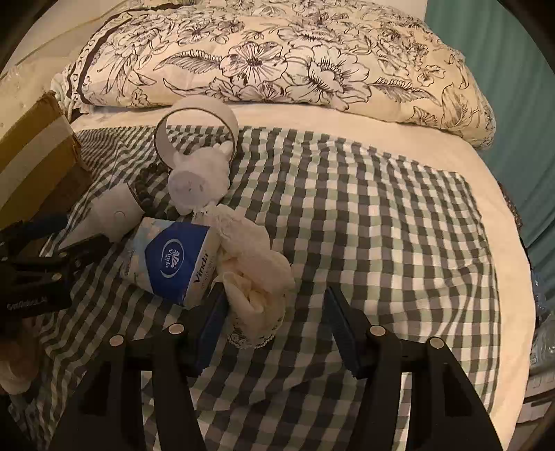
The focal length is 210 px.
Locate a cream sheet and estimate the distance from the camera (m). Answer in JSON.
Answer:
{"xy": [392, 139], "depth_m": 0.249}

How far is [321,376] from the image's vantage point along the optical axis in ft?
0.33

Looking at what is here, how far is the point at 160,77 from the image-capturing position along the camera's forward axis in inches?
10.20

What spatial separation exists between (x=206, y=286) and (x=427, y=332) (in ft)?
0.47

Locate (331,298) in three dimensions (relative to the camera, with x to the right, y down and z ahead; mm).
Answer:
(26, 31, 97)

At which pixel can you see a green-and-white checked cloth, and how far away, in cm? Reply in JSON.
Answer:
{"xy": [382, 226], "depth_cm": 15.7}

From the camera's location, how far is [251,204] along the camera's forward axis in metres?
0.17

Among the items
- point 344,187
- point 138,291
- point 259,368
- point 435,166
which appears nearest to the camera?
point 259,368

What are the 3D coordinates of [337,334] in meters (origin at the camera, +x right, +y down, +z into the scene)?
(0.027, 0.045, 0.085)

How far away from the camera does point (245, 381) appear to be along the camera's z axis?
0.339 feet

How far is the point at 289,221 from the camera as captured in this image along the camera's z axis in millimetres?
166

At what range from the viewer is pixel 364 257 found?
0.15 meters

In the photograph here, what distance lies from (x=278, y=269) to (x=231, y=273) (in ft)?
0.08

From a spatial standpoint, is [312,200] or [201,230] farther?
[312,200]

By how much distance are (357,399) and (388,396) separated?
0.07 m

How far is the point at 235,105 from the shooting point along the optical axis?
0.30 metres

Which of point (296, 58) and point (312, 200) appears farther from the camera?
point (296, 58)

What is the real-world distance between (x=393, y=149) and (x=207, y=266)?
0.839 feet

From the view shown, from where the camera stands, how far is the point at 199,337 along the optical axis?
2.73 inches
